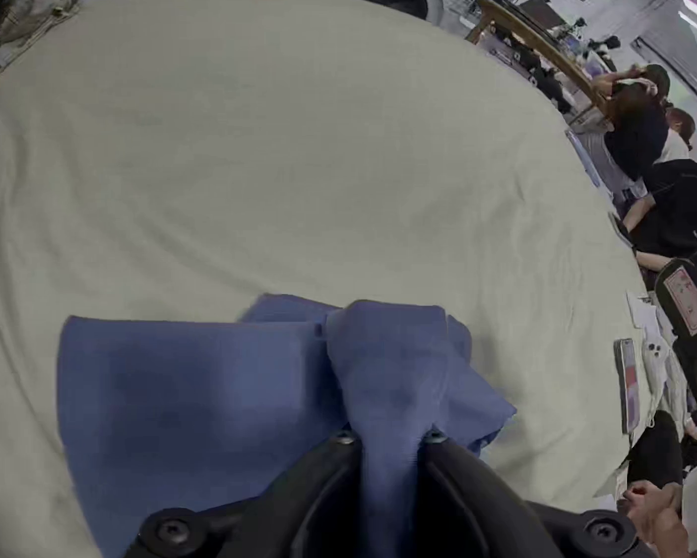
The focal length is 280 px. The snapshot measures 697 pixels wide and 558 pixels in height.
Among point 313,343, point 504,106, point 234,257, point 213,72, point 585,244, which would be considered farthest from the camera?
point 504,106

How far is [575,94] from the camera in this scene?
8.174 feet

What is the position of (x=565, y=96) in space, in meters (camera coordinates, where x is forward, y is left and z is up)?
(2.452, -2.732, 2.497)

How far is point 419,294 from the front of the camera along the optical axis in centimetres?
20.1

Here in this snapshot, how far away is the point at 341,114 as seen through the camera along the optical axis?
0.25m

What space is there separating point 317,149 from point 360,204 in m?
0.06

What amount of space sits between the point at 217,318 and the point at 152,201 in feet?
0.32

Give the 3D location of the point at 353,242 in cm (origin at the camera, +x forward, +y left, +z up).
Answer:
(19.9, -0.3, 2.6)

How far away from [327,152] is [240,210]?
0.09 m

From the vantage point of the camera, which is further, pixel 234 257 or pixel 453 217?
pixel 453 217

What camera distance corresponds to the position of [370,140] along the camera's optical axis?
24.6cm

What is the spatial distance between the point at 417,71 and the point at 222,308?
1.400ft

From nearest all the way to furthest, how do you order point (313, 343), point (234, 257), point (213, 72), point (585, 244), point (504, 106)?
point (313, 343) < point (234, 257) < point (213, 72) < point (585, 244) < point (504, 106)

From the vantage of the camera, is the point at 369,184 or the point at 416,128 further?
the point at 416,128

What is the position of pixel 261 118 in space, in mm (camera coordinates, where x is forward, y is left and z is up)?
(215, 78, 138)

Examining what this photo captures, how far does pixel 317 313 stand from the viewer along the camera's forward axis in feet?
0.56

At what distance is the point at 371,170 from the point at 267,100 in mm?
122

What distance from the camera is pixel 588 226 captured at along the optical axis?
38.4cm

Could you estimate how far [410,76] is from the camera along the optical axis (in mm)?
336

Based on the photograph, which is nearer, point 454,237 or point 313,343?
point 313,343

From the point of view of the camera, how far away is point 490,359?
0.20m

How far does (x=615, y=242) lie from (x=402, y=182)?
0.59 m

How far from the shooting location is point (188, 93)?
0.20 meters
